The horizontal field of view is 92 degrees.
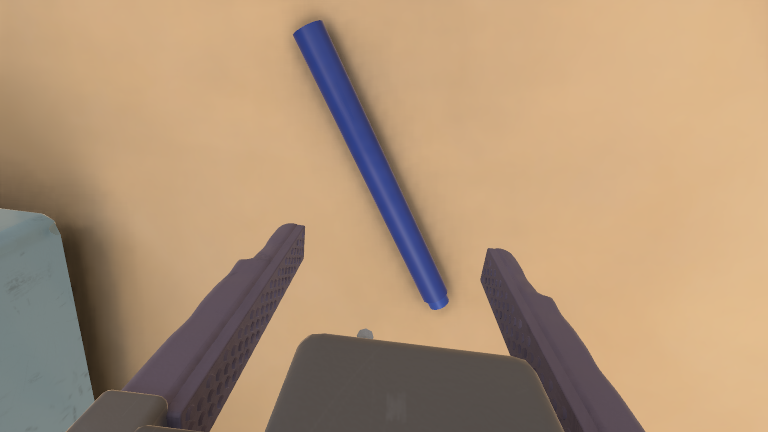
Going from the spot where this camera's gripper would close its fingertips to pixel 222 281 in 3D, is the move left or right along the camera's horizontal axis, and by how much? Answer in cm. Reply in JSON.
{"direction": "left", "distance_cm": 5.4}

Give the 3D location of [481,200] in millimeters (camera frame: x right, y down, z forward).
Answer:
(69, -11, 264)

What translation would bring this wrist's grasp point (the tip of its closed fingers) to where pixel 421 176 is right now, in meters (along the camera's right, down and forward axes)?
(0.022, -0.044, 0.092)

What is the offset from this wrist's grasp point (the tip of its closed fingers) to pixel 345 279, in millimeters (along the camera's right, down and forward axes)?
(-35, 33, 123)

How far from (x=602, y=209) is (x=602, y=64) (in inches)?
3.81

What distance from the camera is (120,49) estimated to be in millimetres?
240

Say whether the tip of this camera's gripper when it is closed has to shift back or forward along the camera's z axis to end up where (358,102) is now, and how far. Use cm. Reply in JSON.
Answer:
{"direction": "forward", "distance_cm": 6.4}

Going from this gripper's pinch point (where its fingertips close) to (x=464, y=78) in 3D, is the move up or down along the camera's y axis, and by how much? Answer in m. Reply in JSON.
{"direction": "up", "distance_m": 0.104}

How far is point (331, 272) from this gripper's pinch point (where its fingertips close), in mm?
132

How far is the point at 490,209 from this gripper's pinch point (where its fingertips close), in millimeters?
123

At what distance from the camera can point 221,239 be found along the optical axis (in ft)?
0.931

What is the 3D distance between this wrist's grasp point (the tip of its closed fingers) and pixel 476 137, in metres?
0.121

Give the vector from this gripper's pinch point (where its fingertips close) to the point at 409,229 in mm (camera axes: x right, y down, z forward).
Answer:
(13, -7, 86)

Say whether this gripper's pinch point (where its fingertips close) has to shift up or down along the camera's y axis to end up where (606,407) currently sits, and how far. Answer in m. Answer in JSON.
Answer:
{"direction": "down", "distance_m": 0.027}

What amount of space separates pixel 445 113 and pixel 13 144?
0.307 meters

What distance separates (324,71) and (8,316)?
22.7cm

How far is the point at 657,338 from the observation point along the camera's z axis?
296mm

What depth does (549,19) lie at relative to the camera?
223mm

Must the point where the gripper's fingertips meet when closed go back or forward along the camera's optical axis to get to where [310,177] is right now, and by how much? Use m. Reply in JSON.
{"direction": "forward", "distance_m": 0.096}

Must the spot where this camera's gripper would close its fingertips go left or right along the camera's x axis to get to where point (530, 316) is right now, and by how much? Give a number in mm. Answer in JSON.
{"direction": "right", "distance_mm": 41}
